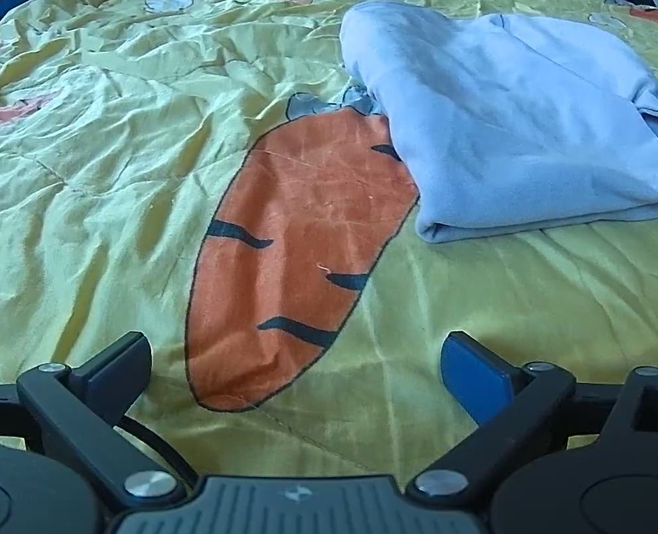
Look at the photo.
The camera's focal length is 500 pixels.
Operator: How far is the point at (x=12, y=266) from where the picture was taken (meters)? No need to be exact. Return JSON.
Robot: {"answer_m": 0.18}
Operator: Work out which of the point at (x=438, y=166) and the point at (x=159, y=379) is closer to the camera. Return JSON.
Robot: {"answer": "point at (x=159, y=379)"}
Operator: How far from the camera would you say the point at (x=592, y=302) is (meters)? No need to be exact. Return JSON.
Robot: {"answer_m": 0.17}
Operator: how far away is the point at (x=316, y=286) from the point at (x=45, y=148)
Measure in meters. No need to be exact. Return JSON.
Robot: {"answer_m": 0.20}
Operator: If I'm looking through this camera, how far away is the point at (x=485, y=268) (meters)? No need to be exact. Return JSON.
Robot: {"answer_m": 0.19}
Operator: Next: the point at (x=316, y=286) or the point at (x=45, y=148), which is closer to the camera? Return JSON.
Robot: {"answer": "point at (x=316, y=286)"}
